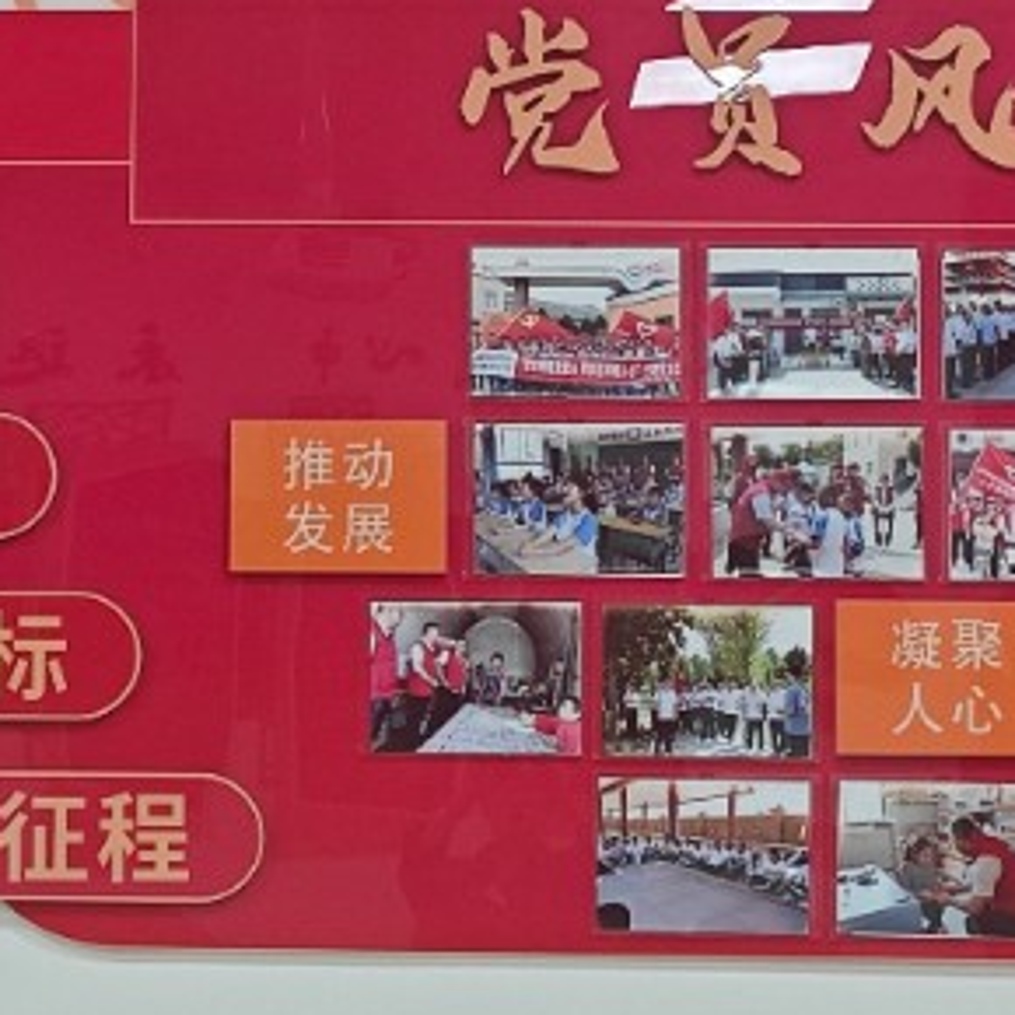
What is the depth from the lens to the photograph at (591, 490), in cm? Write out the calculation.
Edges: (472, 499), (684, 499)
Physical span across the line of sight: about 23.1 cm
Span in the image = 684 - 472 = 212 px
Focal length: about 1860 px
Distance = focal length * physical span / span in the image = 1860 * 23.1 / 212 = 202.7 cm
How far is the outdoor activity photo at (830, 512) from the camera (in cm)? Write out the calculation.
Edges: (712, 493), (923, 493)
Physical span across the line of sight: about 22.9 cm
Span in the image = 923 - 712 = 211 px
Distance = focal length * physical span / span in the image = 1860 * 22.9 / 211 = 201.9 cm
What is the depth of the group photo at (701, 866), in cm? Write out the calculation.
Edges: (596, 857), (809, 857)
Physical span across the line of sight: about 23.1 cm
Span in the image = 809 - 596 = 213 px
Distance = focal length * physical span / span in the image = 1860 * 23.1 / 213 = 201.7 cm
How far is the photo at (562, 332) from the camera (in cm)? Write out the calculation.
Edges: (469, 323), (680, 323)
Physical span across the line of sight: about 23.2 cm
Span in the image = 680 - 469 = 211 px
Distance = focal length * physical span / span in the image = 1860 * 23.2 / 211 = 204.5 cm
